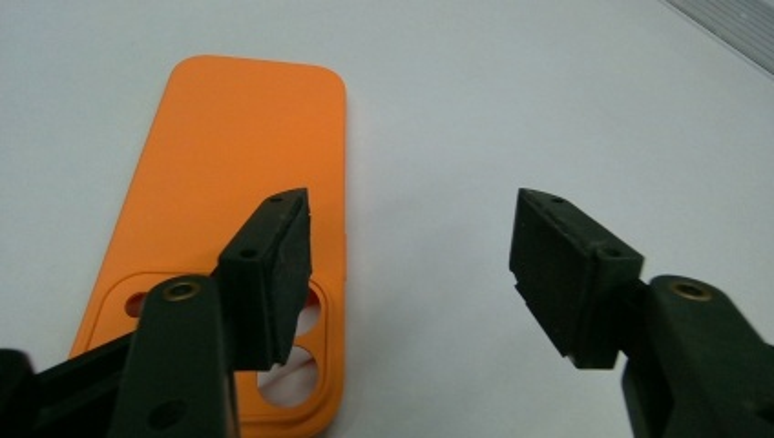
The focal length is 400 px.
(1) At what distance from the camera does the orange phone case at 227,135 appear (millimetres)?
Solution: 154
